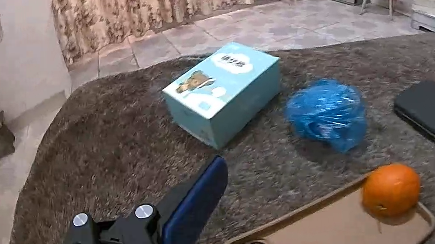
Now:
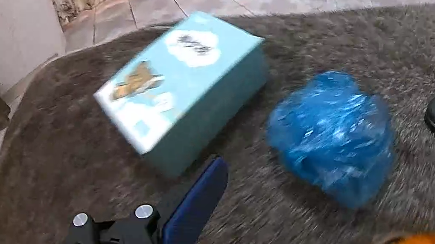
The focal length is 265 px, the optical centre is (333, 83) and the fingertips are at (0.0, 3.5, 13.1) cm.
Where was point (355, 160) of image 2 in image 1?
[342, 119]
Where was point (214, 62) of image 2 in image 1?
[250, 71]
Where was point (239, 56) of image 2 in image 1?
[266, 68]
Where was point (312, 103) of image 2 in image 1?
[314, 92]
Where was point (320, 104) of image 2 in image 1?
[319, 92]
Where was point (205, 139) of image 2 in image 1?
[244, 121]
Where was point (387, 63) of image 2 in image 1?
[364, 76]
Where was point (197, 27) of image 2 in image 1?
[233, 51]
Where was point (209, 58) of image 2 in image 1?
[245, 69]
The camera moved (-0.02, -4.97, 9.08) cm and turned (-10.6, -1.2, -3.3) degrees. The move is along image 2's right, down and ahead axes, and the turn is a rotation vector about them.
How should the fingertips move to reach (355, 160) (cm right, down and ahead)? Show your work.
In image 1: (342, 119)
Lens distortion: small
With the camera's turn undone = (342, 119) rotated by (10.6, 1.2, 3.3) degrees = (347, 70)
Disparity in y = 70 - 160 = -90 px
Pixels from centre = 70 - 83 = -13 px
Depth = (focal length * move down - pixels from centre * move ahead) / disparity = (265 * (-4.97) - (-13) * 9.08) / (-90) = (-1317.05 - (-118.04)) / (-90) = -1199.01 / (-90) = 13.3 cm
Right of the camera = (x - centre x) * depth / focal length = (355 - 333) * 13.3 / 265 = 1.1 cm
Down from the camera = (y - centre y) * depth / focal length = (160 - 83) * 13.3 / 265 = 3.9 cm
From the fingertips = (right, down, depth) - fingertips = (1.1, 3.9, 13.3) - (0.0, 3.5, 13.1) = (1.1, 0.4, 0.2) cm
Between the fingers? yes
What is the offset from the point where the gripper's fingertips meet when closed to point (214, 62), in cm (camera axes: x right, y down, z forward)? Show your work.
In image 1: (250, 71)
Lens distortion: large, but it mostly cancels out here
With the camera's turn undone = (250, 71) rotated by (10.6, 1.2, 3.3) degrees = (256, 16)
Disparity in y = 16 - 62 = -46 px
Pixels from centre = 16 - 83 = -67 px
Depth = (focal length * move down - pixels from centre * move ahead) / disparity = (265 * (-4.97) - (-67) * 9.08) / (-46) = (-1317.05 - (-608.36)) / (-46) = -708.69 / (-46) = 15.4 cm
Right of the camera ~ -7.5 cm
Down from the camera ~ -1.4 cm
From the fingertips = (right, down, depth) - fingertips = (-7.5, -1.4, 15.4) - (0.0, 3.5, 13.1) = (-7.5, -4.9, 2.3) cm
Between the fingers? no
